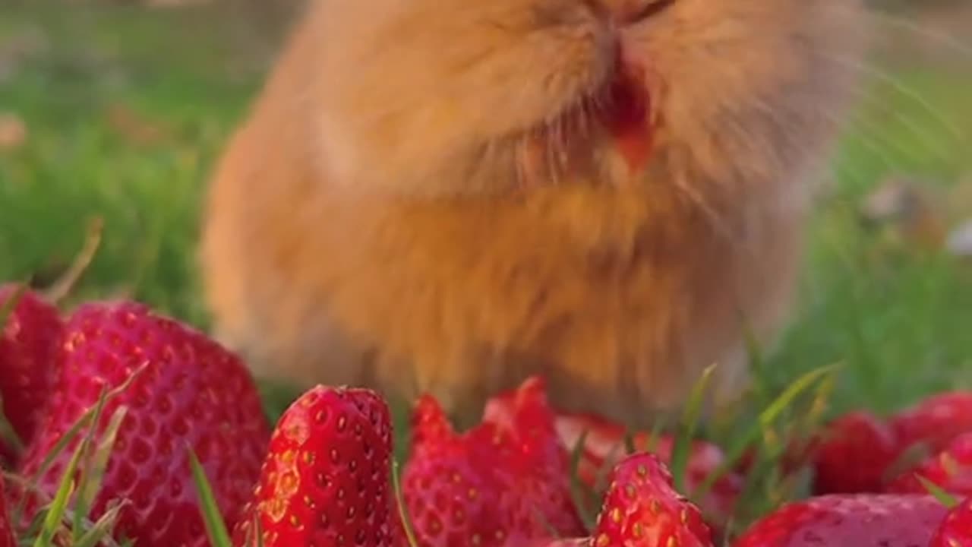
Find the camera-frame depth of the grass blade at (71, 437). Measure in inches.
Its depth is about 12 inches.

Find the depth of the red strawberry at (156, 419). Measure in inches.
Its depth is about 13 inches.

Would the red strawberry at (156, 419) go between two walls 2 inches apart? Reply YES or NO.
YES.

